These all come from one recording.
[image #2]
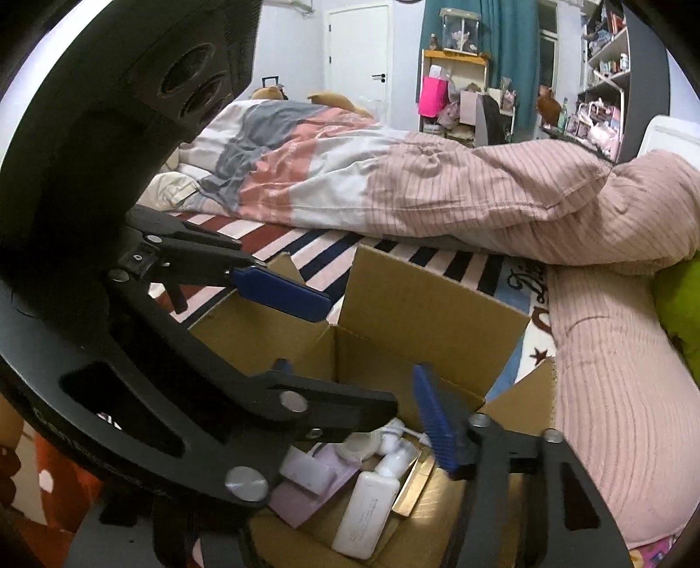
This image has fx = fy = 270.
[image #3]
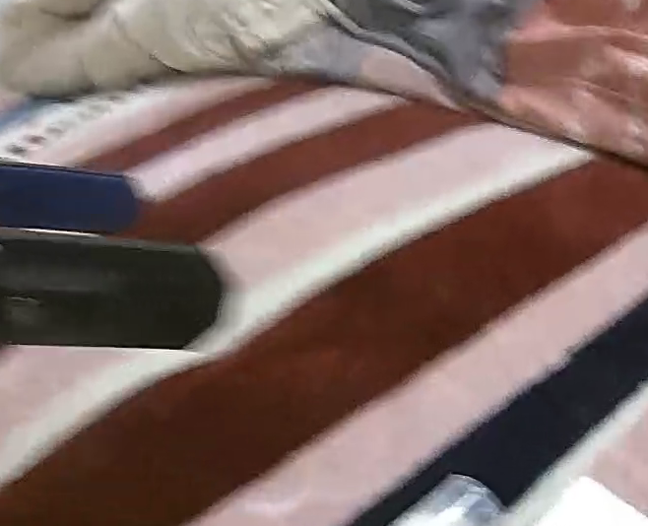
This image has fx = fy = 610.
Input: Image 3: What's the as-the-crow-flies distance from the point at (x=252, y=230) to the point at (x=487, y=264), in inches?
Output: 5.0 inches
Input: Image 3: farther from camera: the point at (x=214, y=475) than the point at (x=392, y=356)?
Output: no
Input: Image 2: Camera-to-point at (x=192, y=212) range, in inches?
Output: 23.9 inches
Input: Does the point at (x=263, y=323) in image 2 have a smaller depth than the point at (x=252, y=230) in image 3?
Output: yes
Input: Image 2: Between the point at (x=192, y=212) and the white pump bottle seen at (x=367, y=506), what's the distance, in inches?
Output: 28.9 inches
